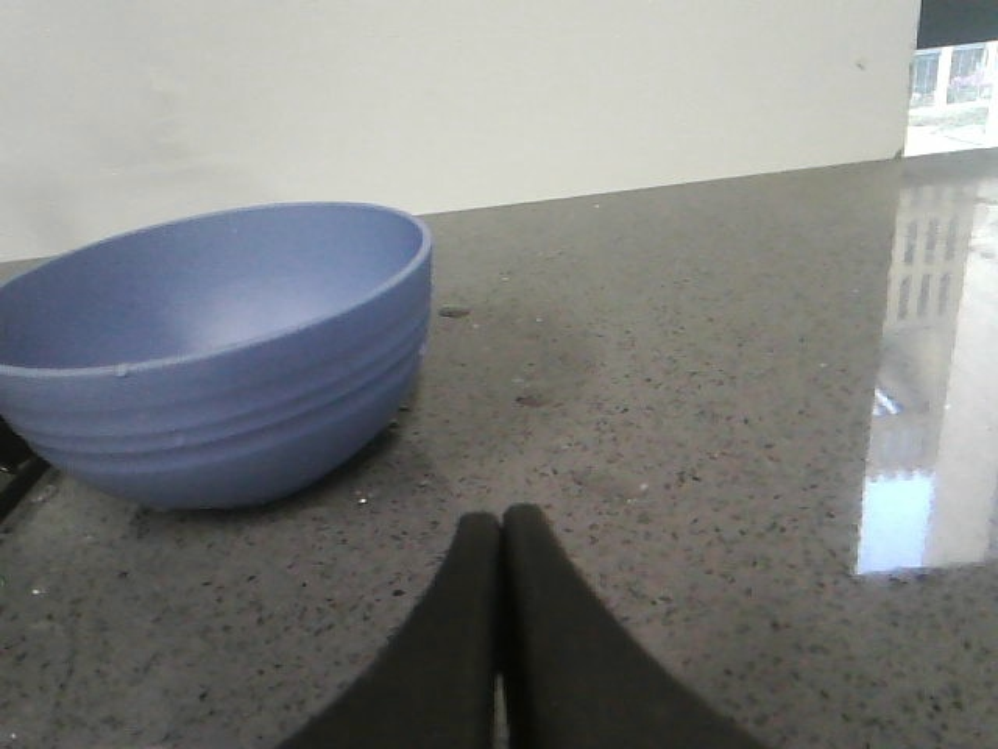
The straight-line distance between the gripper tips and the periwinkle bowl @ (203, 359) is 10.9cm.
